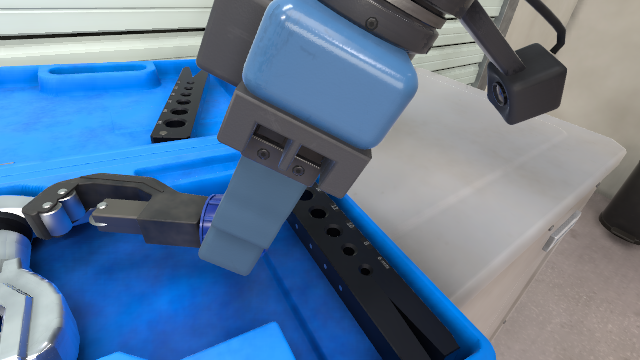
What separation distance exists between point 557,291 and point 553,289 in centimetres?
1.4

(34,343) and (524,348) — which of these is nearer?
(34,343)

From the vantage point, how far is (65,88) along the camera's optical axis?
0.41m

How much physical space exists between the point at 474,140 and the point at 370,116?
0.41 metres

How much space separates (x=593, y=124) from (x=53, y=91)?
2388mm

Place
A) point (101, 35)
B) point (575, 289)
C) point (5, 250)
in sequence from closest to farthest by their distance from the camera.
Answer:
point (5, 250)
point (101, 35)
point (575, 289)

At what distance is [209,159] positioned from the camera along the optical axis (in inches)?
11.67

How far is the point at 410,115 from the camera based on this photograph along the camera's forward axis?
514 mm

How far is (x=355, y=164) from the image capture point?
0.380ft

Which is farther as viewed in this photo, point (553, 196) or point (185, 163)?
point (553, 196)

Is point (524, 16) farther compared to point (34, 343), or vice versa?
point (524, 16)

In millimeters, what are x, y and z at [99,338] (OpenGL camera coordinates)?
(-119, -86, -189)

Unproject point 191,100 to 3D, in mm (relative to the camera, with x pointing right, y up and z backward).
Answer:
(-145, 90, -393)

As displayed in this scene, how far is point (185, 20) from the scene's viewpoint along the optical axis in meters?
0.61

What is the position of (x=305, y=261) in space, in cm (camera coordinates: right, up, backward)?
(-1.0, -5.6, -24.2)

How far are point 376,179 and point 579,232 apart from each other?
5.903 feet

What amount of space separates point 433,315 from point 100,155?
0.890 feet

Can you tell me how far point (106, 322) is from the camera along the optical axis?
0.20m

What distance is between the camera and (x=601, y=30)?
1795 millimetres

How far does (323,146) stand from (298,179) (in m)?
0.03

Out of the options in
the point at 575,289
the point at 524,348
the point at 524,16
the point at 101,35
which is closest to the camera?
the point at 101,35

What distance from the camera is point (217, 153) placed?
301 mm

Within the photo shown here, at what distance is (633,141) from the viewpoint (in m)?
1.82
